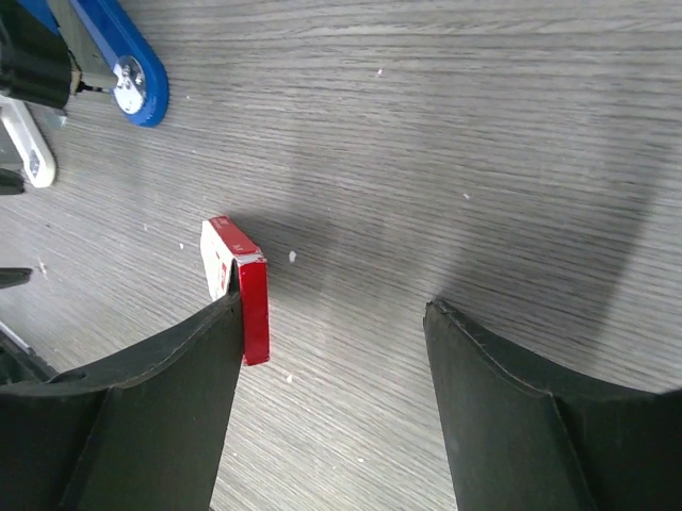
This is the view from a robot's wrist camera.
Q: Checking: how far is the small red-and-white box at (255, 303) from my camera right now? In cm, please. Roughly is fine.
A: 14 centimeters
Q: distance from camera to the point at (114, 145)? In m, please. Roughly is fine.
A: 0.25 meters
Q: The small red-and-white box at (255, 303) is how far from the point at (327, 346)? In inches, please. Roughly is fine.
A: 2 inches
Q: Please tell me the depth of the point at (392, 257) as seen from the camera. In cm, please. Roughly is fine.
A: 16 centimeters
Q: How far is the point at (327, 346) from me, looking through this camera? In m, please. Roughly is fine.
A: 0.18 meters
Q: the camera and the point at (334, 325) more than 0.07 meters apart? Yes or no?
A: Yes
